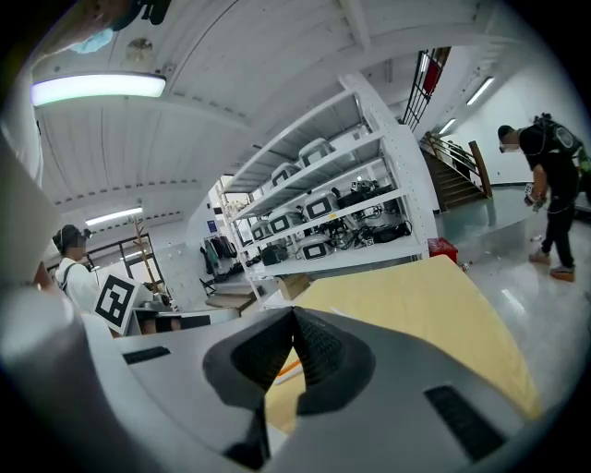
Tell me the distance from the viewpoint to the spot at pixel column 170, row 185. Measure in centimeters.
228.0 cm.

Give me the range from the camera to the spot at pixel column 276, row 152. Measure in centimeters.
Around 127.9 cm.

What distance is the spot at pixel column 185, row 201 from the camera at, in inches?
Around 123.5 in.

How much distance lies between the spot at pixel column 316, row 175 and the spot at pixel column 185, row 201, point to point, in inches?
Just about 148.7 in.

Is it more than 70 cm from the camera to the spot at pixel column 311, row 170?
Yes

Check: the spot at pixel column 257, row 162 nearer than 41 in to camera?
No

